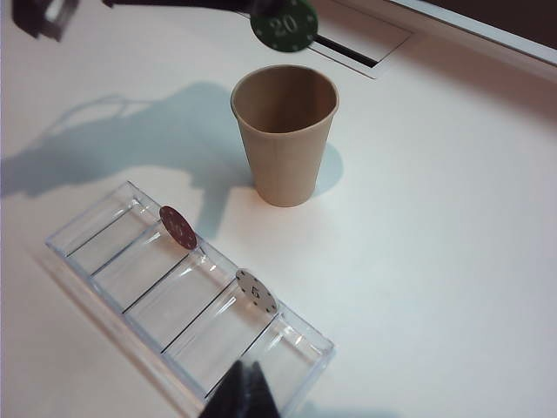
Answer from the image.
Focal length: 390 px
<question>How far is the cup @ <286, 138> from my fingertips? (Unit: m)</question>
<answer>0.182</answer>
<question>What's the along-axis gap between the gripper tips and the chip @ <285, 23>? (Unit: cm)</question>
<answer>18.0</answer>
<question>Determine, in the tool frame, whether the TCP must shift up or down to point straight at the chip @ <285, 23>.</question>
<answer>up</answer>
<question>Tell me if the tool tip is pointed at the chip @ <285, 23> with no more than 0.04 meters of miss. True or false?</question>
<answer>False.</answer>
